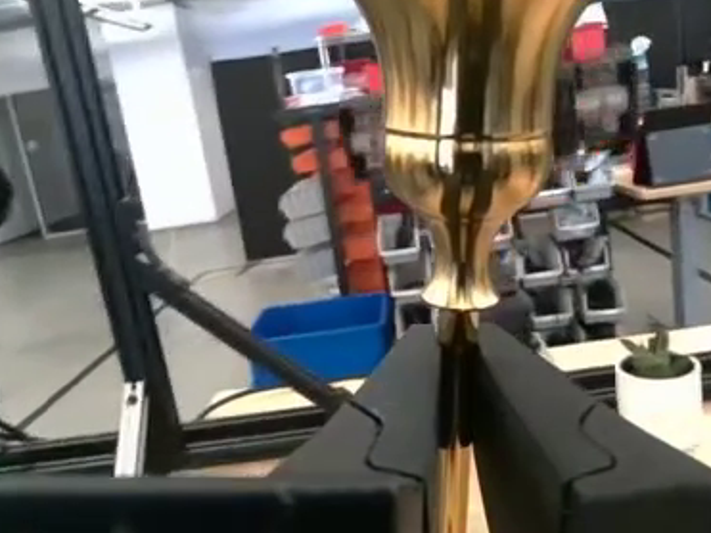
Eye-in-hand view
Query: Estimate the real-world distance between the surface at column 115, row 229 and the surface at column 710, row 288.
[a] 1742 mm
[b] 3241 mm
Result: [b] 3241 mm
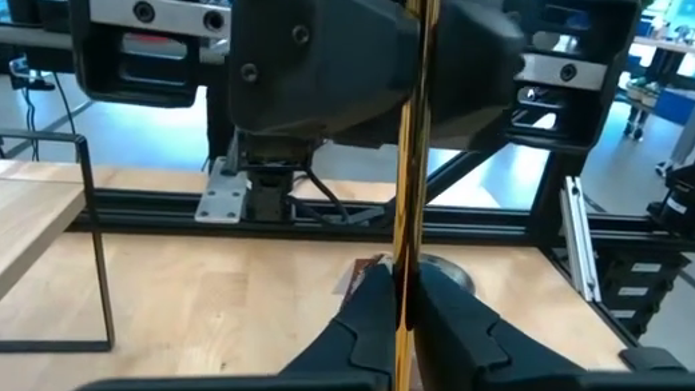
Query: Estimate the real-world distance between the surface at column 536, row 84 and the surface at column 344, row 64.
[a] 92 mm
[b] 136 mm
[c] 63 mm
[d] 200 mm
Result: [a] 92 mm
